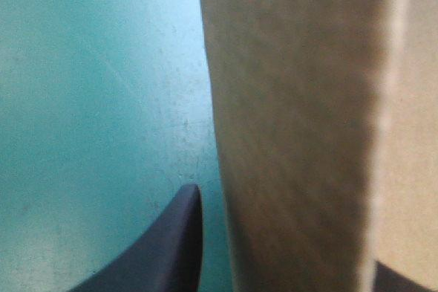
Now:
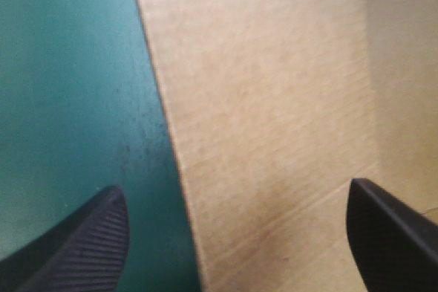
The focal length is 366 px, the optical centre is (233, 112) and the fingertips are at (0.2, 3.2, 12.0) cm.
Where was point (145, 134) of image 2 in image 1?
[175, 185]
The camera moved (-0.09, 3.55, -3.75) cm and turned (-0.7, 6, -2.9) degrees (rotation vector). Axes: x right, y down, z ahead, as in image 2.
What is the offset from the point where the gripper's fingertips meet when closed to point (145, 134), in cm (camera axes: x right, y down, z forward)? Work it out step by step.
Same point in image 1: (175, 185)
Lens distortion: small
Corrected for the turn = (175, 185) rotated by (0.7, -6, 2.9) degrees = (131, 178)
Disparity in y = 178 - 134 = 44 px
Pixels from centre = 178 - 112 = 66 px
Depth = (focal length * move down - pixels from centre * move ahead) / disparity = (366 * 3.55 - 66 * (-3.75)) / 44 = (1299.3 - (-247.5)) / 44 = 1546.8 / 44 = 35.2 cm
Right of the camera = (x - centre x) * depth / focal length = (145 - 233) * 35.2 / 366 = -8.5 cm
Down from the camera = (y - centre y) * depth / focal length = (134 - 112) * 35.2 / 366 = 2.1 cm
From the fingertips = (right, down, depth) - fingertips = (-8.5, 2.1, 35.2) - (0.2, 3.2, 12.0) = (-8.7, -1.1, 23.2) cm
Between the fingers? no
